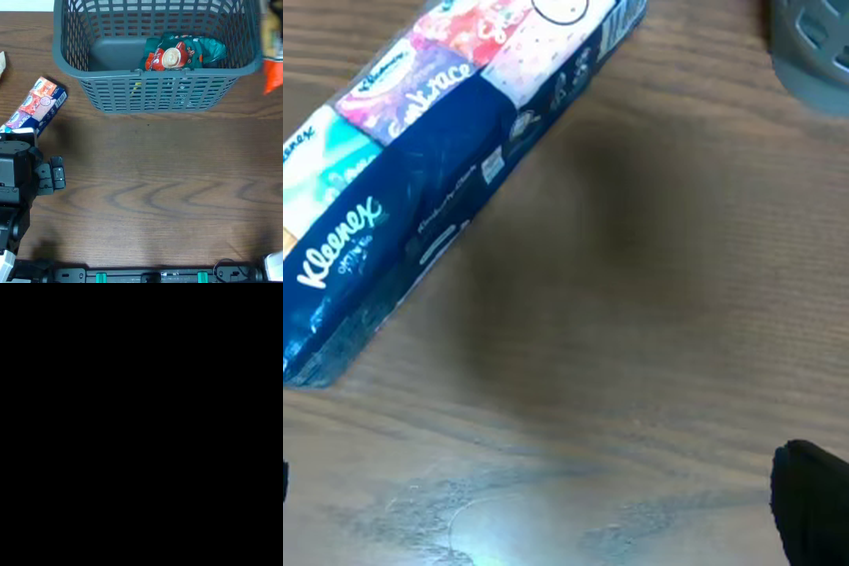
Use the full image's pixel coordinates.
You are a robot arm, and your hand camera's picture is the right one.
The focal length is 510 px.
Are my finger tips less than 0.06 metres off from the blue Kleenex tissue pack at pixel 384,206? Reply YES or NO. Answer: NO
